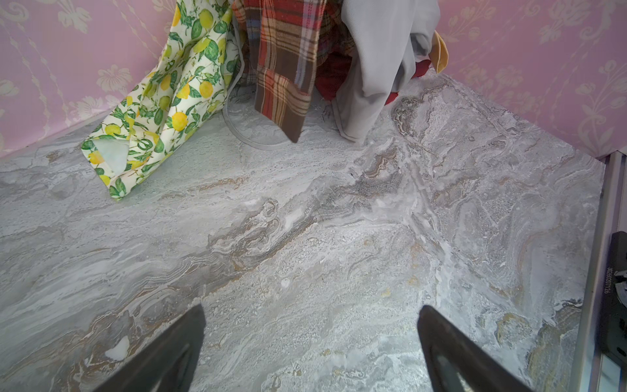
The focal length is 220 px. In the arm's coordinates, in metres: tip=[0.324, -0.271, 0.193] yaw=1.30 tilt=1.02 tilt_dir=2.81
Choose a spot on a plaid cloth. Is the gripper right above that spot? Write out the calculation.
Plaid cloth: pixel (281, 25)
Spot straight below the gripper: (293, 330)
Offset right in the picture: about -0.025 m
Offset up in the picture: about 0.234 m
Picture right, in the arm's axes = (cos(yaw), sin(yaw)) = (cos(1.30), sin(1.30)) = (0.267, 0.964)
Picture up, in the arm's axes = (-sin(yaw), cos(yaw)) = (-0.964, 0.267)
Move = offset right * picture right + offset up * picture up = -0.025 * (0.267, 0.964) + 0.234 * (-0.964, 0.267) = (-0.232, 0.038) m
Target = tip + move = (0.324, -0.271) + (-0.232, 0.038) = (0.092, -0.233) m
Length of the move = sqrt((-0.232)^2 + 0.038^2) = 0.235 m
Lined up (within 0.02 m)? 0.235 >= 0.02, so no
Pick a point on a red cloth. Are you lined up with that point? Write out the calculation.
Red cloth: pixel (331, 72)
Spot straight below the gripper: (293, 330)
Offset right in the picture: about 0.060 m
Offset up in the picture: about 0.407 m
Picture right, in the arm's axes = (cos(yaw), sin(yaw)) = (cos(1.30), sin(1.30)) = (0.267, 0.964)
Picture up, in the arm's axes = (-sin(yaw), cos(yaw)) = (-0.964, 0.267)
Move = offset right * picture right + offset up * picture up = 0.060 * (0.267, 0.964) + 0.407 * (-0.964, 0.267) = (-0.376, 0.167) m
Target = tip + move = (0.324, -0.271) + (-0.376, 0.167) = (-0.052, -0.104) m
Length of the move = sqrt((-0.376)^2 + 0.167^2) = 0.411 m
Lined up (within 0.02 m)? 0.411 >= 0.02, so no
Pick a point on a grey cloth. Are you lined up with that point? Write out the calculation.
Grey cloth: pixel (390, 26)
Spot straight below the gripper: (293, 330)
Offset right in the picture: about 0.108 m
Offset up in the picture: about 0.308 m
Picture right, in the arm's axes = (cos(yaw), sin(yaw)) = (cos(1.30), sin(1.30)) = (0.267, 0.964)
Picture up, in the arm's axes = (-sin(yaw), cos(yaw)) = (-0.964, 0.267)
Move = offset right * picture right + offset up * picture up = 0.108 * (0.267, 0.964) + 0.308 * (-0.964, 0.267) = (-0.268, 0.186) m
Target = tip + move = (0.324, -0.271) + (-0.268, 0.186) = (0.056, -0.085) m
Length of the move = sqrt((-0.268)^2 + 0.186^2) = 0.326 m
Lined up (within 0.02 m)? 0.326 >= 0.02, so no
